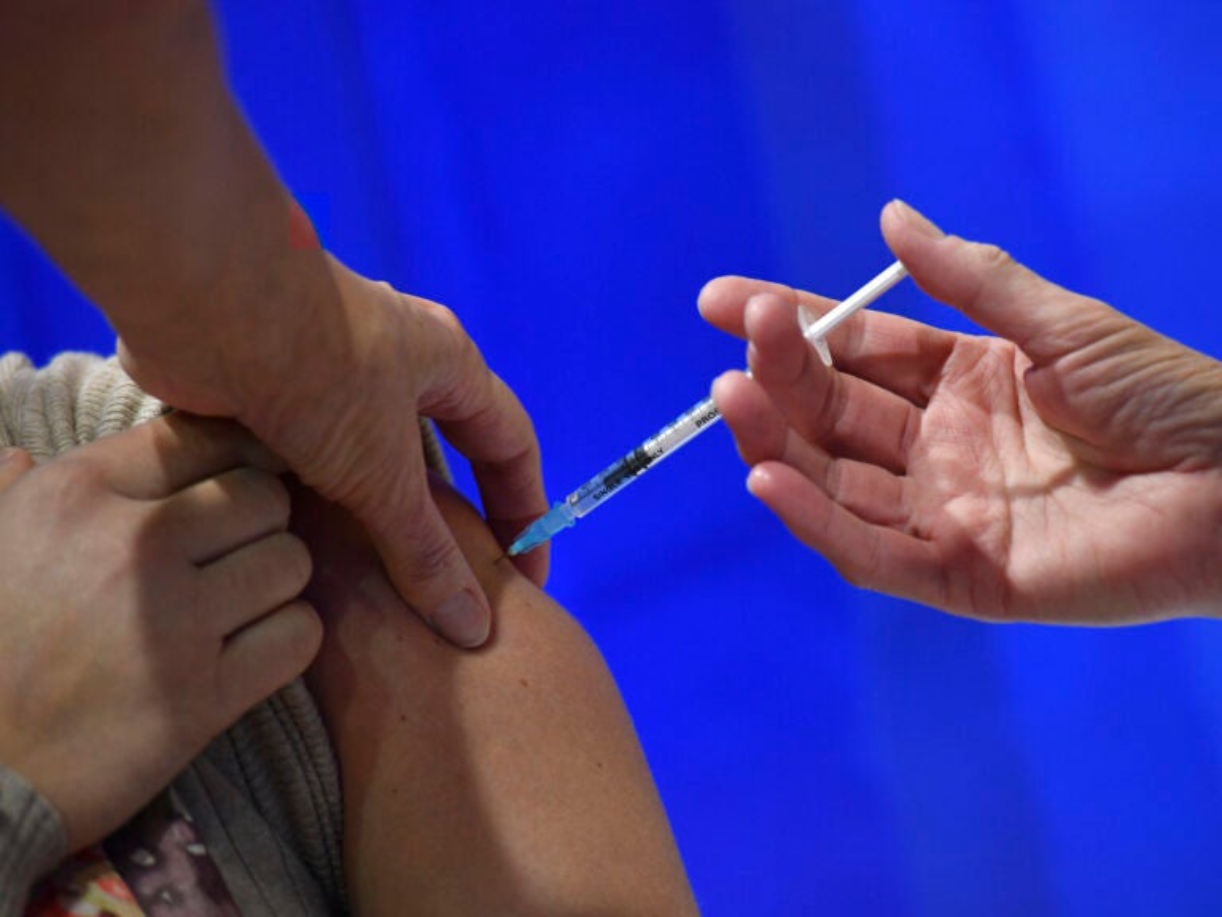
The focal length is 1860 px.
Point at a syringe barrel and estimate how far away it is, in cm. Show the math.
Position in the image: (643, 457)
Edge pixels: (572, 508), (715, 406)
Size in pixels = sqrt((715 - 572)^2 + (508 - 406)^2) = 176 px
Real size: about 4.7 cm
Distance = focal length * real size / size in pixels = 1860 * 4.7 / 176 = 49.7 cm
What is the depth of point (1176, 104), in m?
0.644
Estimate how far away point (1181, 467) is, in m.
0.474
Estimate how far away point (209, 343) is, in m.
0.391
